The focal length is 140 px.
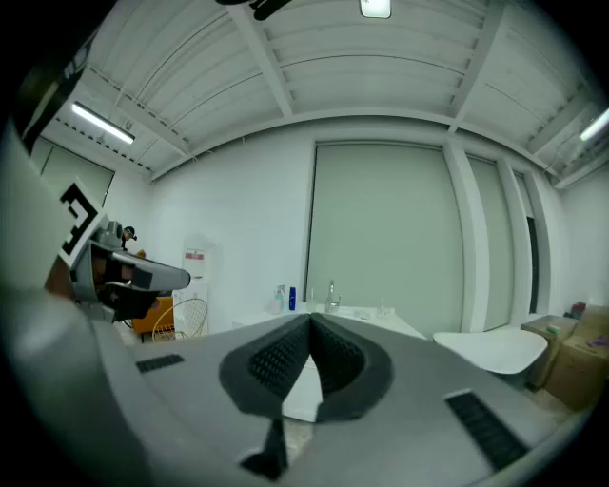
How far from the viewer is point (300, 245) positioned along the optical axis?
1.235 m

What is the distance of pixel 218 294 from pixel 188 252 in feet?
1.766

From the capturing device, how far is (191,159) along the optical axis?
215.0 centimetres

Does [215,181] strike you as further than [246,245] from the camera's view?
Yes

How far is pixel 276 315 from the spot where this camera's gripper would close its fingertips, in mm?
977

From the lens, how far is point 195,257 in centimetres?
129.2

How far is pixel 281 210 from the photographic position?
1356 millimetres

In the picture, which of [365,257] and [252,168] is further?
[252,168]

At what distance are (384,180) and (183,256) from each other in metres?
2.274

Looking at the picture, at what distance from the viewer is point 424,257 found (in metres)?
1.114

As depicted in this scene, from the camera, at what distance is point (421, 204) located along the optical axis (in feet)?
4.006

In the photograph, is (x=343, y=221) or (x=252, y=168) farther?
(x=252, y=168)

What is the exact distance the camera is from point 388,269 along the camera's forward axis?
3.838ft

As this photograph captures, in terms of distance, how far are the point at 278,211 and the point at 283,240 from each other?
295 mm

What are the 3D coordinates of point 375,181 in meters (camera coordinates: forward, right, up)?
(1.377, 0.704, 0.628)

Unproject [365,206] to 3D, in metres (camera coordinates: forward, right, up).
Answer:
(1.341, 0.562, 0.332)

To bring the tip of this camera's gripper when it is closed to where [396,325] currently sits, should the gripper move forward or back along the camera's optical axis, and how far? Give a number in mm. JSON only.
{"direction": "forward", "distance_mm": 660}

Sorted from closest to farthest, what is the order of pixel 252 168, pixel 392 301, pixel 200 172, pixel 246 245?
pixel 392 301
pixel 246 245
pixel 252 168
pixel 200 172

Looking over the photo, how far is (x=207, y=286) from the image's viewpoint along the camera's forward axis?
135.5cm

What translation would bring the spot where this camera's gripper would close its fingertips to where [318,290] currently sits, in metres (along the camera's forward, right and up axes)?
(1.153, 0.094, -0.401)

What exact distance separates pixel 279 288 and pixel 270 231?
0.544 metres

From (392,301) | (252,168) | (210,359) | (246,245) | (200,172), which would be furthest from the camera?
(200,172)

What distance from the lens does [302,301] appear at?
1.255 m

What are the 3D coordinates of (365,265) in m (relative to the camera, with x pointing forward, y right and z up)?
(1.221, 0.509, -0.226)

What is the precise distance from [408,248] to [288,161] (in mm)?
1527

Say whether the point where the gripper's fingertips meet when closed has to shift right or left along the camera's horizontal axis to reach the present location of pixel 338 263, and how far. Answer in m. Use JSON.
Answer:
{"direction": "right", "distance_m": 0.275}

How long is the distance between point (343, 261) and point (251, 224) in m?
0.968
